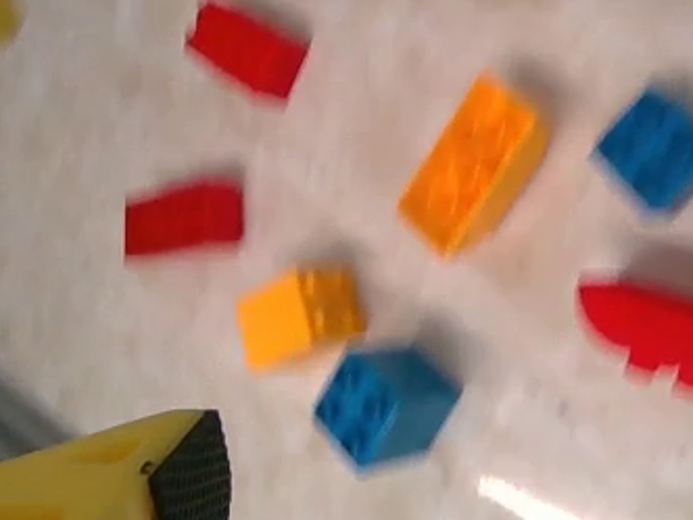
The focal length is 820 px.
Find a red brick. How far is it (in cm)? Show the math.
Location: (656, 326)
Opposite edges: (638, 369), (662, 289)
Apparent size = sqrt((662 - 638)^2 + (369 - 289)^2) = 84 px
True size: about 2.5 cm
Depth = focal length * true size / apparent size = 820 * 2.5 / 84 = 24.4 cm
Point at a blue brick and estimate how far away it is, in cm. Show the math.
Location: (387, 402)
Opposite edges: (341, 448), (430, 360)
Apparent size = sqrt((430 - 341)^2 + (448 - 360)^2) = 125 px
True size: about 4.7 cm
Depth = focal length * true size / apparent size = 820 * 4.7 / 125 = 30.8 cm
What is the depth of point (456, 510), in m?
0.308
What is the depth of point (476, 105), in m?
0.305
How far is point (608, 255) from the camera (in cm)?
28.9
